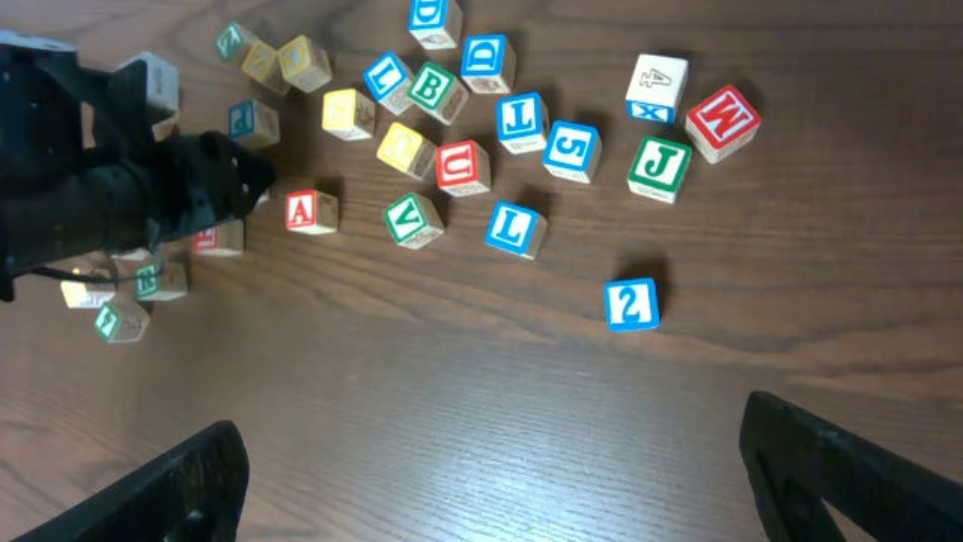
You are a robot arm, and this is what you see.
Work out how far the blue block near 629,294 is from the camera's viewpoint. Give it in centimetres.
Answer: That's 29.5 cm.
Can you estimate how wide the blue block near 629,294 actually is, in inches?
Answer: Around 1.1 in across.
